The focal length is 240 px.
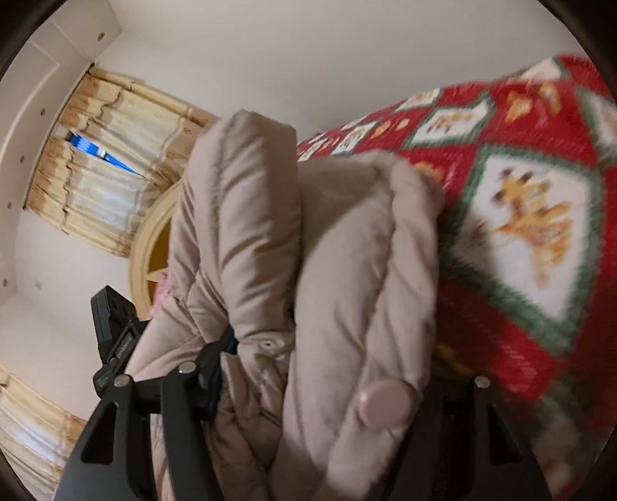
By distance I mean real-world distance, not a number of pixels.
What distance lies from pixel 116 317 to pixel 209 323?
0.14 m

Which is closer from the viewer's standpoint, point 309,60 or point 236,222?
point 236,222

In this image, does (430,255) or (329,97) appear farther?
(329,97)

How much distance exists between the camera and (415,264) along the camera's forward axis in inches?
2.67

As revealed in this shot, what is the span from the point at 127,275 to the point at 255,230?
228.6 cm

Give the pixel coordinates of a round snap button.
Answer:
[382, 403]

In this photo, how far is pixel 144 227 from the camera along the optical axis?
160.1 cm

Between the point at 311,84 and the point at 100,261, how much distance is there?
2.29m

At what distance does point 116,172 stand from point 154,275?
3.157 feet

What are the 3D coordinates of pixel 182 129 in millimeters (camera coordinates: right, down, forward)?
(-942, -1026, 1475)

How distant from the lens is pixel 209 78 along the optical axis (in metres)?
1.40

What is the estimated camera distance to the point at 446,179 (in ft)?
0.46

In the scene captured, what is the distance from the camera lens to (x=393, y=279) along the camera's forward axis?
7.0cm

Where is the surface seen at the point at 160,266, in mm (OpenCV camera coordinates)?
(-1213, 63, 1759)

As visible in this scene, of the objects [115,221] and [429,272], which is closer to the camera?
[429,272]

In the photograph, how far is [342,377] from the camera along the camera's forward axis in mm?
63

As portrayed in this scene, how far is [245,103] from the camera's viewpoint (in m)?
1.58

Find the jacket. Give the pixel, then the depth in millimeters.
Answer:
[347, 270], 74 millimeters

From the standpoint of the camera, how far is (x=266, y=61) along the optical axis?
1126 millimetres

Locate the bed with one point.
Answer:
[521, 193]
